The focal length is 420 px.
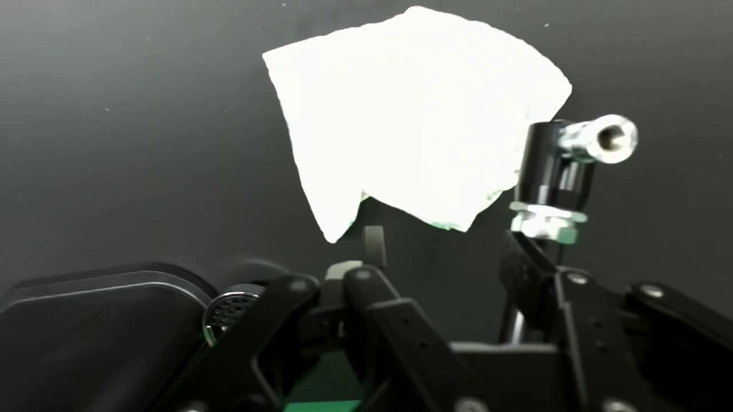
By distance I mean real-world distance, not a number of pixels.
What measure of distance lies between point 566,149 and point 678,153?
0.21 metres

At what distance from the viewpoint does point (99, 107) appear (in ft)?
1.18

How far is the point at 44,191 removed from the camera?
40.0 centimetres

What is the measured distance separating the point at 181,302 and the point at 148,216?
0.287 feet

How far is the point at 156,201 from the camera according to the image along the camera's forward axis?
15.33 inches

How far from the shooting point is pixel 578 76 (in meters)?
0.31

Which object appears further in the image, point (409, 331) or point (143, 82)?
point (143, 82)

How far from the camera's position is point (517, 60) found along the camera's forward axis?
0.30 metres

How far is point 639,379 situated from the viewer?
3.00 inches

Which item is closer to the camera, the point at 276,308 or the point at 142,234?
the point at 276,308

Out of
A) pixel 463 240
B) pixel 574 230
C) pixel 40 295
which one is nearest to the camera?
pixel 574 230

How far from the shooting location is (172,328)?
1.241 ft

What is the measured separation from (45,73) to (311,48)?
0.758 feet

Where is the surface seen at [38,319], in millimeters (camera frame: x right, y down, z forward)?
(-310, 104, 394)

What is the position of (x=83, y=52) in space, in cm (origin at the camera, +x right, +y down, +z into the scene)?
(-23.3, -12.7, 34.4)

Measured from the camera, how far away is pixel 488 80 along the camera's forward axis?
0.31 metres

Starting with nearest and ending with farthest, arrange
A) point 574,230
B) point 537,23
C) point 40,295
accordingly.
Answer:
point 574,230, point 537,23, point 40,295

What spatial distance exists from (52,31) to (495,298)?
1.431 feet

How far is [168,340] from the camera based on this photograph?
1.204 ft

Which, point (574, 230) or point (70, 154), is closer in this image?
point (574, 230)

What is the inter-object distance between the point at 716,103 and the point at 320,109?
0.951 feet

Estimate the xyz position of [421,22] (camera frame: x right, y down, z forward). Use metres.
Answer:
(0.038, -0.135, 0.305)

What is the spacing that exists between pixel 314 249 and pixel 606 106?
26.5cm
